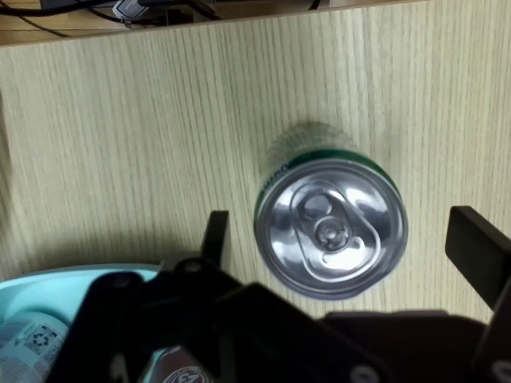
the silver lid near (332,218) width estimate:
2 inches
